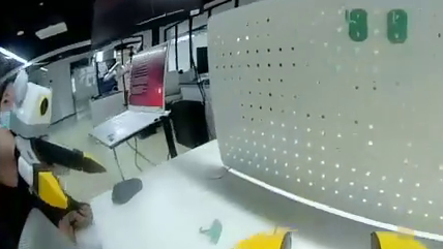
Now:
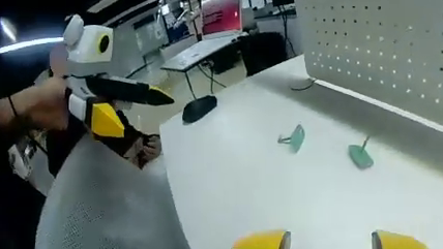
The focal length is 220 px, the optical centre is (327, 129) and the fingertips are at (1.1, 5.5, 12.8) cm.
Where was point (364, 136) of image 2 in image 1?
[273, 226]
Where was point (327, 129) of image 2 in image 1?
[241, 220]
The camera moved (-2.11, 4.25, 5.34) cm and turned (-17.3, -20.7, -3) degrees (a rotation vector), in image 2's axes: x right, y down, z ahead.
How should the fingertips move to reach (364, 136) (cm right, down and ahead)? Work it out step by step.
Same point in image 1: (273, 226)
Lens distortion: too large to triangulate
Depth by eye ≈ 33.1 cm
Right of the camera = (x - centre x) · depth / focal length = (364 - 327) · 33.1 / 220 = 5.6 cm
Down from the camera = (y - centre y) · depth / focal length = (136 - 129) · 33.1 / 220 = 1.1 cm
Offset = (right, down, depth) - fingertips = (5.6, 1.1, 33.1) - (1.1, 5.5, 12.8) = (4.5, -4.4, 20.3) cm
If I closed now, would that point be between the fingertips? no
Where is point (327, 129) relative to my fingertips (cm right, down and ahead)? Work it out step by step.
Same point in image 1: (241, 220)
Lens distortion: too large to triangulate
Depth by eye ≈ 35.8 cm
Right of the camera = (x - centre x) · depth / focal length = (327 - 327) · 35.8 / 220 = 0.0 cm
Down from the camera = (y - centre y) · depth / focal length = (129 - 129) · 35.8 / 220 = 0.0 cm
Offset = (right, down, depth) - fingertips = (0.0, 0.0, 35.8) - (1.1, 5.5, 12.8) = (-1.1, -5.5, 23.0) cm
If I closed now, would that point be between the fingertips? no
